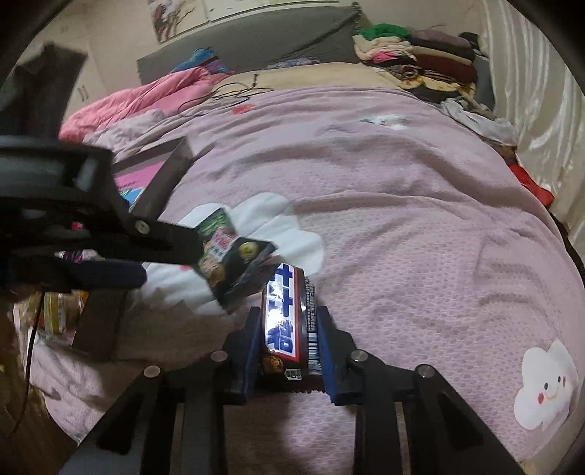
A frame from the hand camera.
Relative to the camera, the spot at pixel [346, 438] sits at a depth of 8 cm.
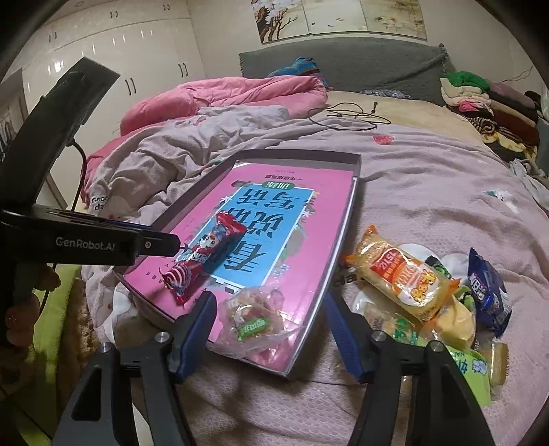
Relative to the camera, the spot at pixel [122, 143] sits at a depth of 35 cm.
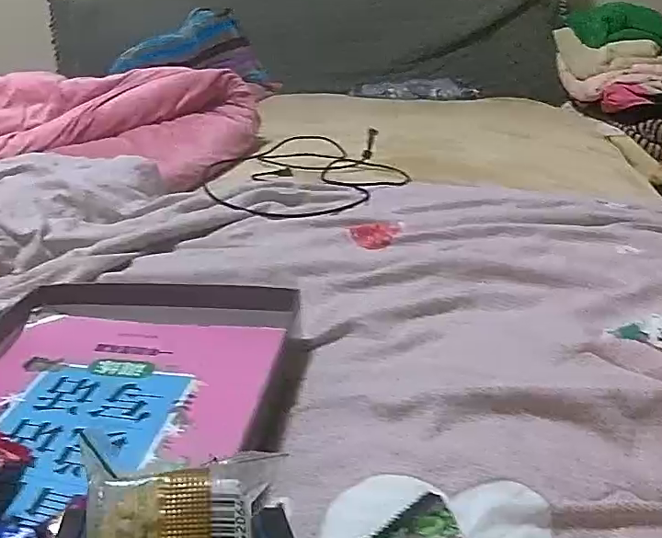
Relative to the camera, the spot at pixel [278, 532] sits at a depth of 10 cm.
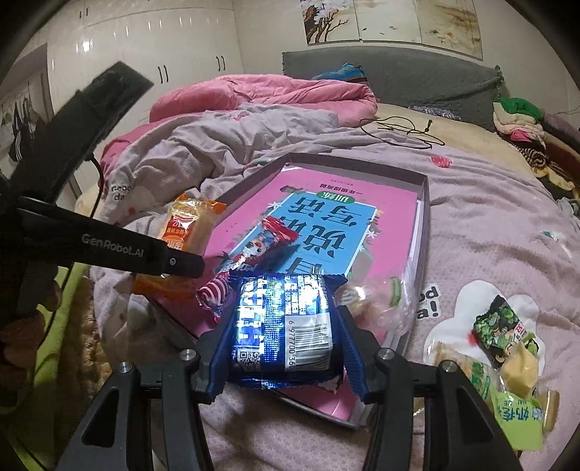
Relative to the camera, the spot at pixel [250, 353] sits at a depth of 9 cm.
